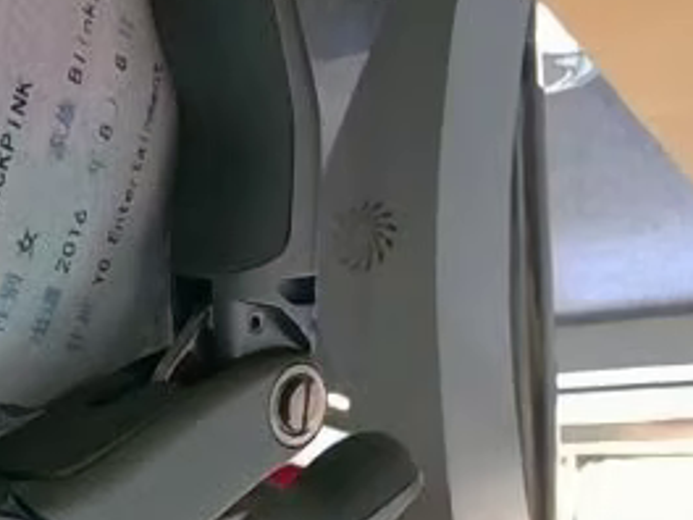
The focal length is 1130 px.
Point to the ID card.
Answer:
[72,9]

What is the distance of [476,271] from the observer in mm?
1430

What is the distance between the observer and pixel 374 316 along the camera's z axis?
1340 mm

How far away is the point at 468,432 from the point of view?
1303 mm

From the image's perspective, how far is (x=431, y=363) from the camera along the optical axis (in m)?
1.286

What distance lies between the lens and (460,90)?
1.454 meters

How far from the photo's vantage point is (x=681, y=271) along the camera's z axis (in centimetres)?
314.8

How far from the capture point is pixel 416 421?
4.164 feet
